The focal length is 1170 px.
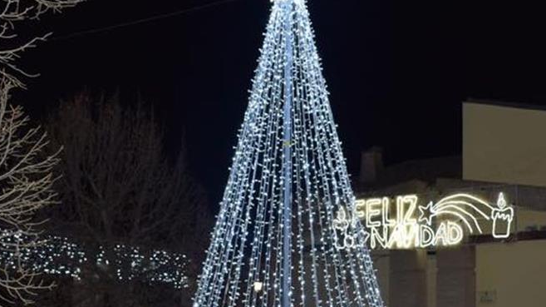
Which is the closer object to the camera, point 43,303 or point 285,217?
point 285,217

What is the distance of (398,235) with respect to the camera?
2455 cm

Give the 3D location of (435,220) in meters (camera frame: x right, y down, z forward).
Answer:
(3.38, 1.40, 24.25)

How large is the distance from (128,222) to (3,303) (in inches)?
138

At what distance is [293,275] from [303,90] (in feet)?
51.4

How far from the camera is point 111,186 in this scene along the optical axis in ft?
91.5

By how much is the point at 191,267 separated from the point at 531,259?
27.4ft

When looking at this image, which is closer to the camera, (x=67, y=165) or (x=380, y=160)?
(x=67, y=165)

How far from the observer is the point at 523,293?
26.6m

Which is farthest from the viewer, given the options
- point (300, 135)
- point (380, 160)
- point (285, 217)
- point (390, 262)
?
point (380, 160)

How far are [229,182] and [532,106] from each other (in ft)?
27.6

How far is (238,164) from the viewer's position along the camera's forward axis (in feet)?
53.3

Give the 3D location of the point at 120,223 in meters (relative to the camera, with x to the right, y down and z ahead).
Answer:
(-3.72, 1.71, 28.78)

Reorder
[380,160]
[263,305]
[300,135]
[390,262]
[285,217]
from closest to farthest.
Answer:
[285,217] → [300,135] → [263,305] → [390,262] → [380,160]

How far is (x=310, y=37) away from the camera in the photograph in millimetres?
15548

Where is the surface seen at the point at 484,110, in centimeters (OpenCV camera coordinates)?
(417, -86, 2293)

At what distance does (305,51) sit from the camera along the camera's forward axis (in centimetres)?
1559

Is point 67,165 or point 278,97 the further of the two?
point 67,165

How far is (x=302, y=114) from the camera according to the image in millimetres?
16170

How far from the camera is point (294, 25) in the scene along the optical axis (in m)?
15.9

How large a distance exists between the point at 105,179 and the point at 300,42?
1332 centimetres

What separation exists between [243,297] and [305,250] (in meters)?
2.08

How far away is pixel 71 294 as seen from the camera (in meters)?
30.8
